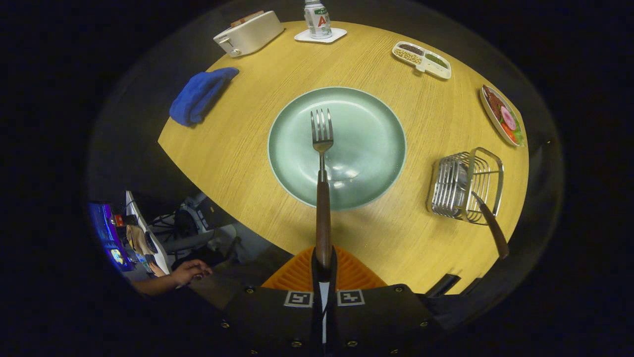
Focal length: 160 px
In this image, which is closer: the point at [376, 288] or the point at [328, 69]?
The point at [376, 288]
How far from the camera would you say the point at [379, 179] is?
About 22.8cm
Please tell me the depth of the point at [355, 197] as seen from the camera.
About 23.3cm
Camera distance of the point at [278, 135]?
About 24.6cm
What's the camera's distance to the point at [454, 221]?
About 20.9cm
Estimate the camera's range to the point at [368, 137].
About 23.8cm
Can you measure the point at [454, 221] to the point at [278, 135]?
About 35.2cm
